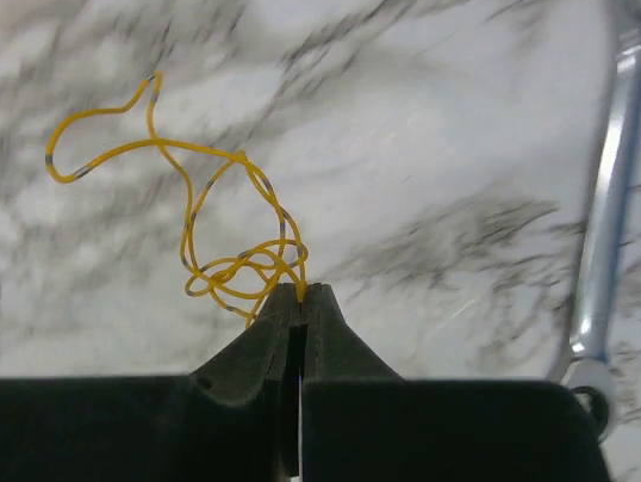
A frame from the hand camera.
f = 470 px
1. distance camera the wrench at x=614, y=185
220 mm
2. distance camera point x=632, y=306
230 mm
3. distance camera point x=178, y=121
213 mm
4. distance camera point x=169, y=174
214 mm
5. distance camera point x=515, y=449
30 mm
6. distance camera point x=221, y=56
211 mm
